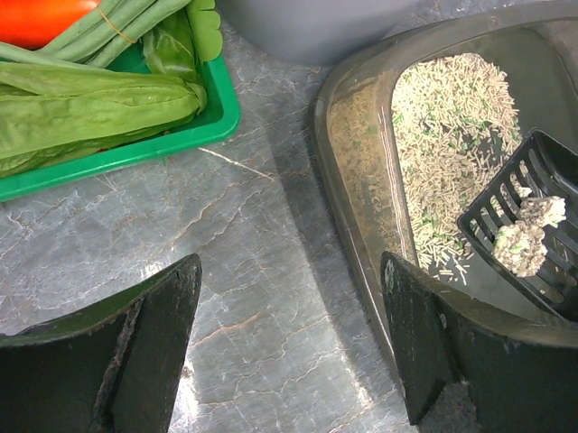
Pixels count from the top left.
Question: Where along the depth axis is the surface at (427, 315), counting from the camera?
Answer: 98 mm.

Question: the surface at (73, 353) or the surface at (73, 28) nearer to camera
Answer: The surface at (73, 353).

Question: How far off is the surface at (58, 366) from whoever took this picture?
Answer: 59 mm.

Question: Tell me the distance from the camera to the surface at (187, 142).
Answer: 238 mm.

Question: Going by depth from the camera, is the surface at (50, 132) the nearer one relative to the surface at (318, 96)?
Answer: Yes.

